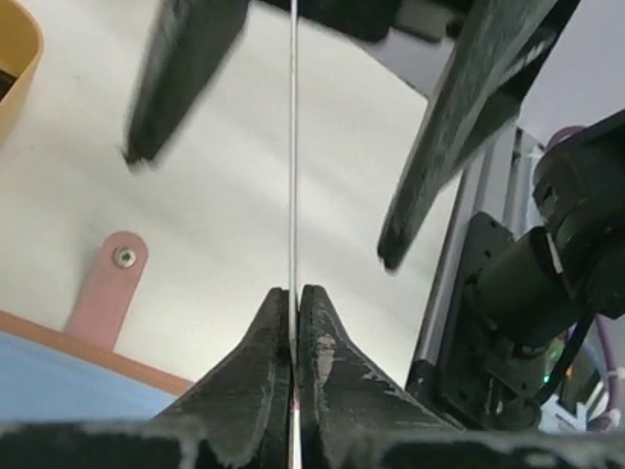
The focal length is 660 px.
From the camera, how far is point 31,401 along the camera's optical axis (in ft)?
0.800

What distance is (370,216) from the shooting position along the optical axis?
448 millimetres

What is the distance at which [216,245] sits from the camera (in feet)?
1.166

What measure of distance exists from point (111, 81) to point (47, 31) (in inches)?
1.92

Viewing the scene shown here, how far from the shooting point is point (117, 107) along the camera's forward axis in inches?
14.94

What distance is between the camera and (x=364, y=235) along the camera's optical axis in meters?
0.432

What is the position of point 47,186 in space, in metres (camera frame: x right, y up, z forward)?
(-0.129, 0.023, 0.319)

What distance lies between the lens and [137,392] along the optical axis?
0.882 ft

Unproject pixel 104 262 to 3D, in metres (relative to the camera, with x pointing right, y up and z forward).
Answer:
(-0.095, -0.013, 0.299)

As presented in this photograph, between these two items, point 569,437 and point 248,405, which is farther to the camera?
point 248,405

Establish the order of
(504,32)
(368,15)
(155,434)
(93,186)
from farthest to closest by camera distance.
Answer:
(93,186)
(368,15)
(504,32)
(155,434)

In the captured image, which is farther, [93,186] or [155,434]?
[93,186]

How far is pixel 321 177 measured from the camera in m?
0.446

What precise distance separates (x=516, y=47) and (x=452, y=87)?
0.016 meters

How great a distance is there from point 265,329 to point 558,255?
283 mm

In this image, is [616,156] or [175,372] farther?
[616,156]

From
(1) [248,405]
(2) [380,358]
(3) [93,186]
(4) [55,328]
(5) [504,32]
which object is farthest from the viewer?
(2) [380,358]

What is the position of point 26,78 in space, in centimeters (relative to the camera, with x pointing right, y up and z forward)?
(-13.4, 7.3, 30.4)

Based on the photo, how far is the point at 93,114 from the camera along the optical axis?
0.366 meters

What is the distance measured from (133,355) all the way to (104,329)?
0.055 ft

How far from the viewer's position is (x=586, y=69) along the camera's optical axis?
64.1cm

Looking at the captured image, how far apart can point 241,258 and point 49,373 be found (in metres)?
0.128

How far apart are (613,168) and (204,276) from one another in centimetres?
22.3
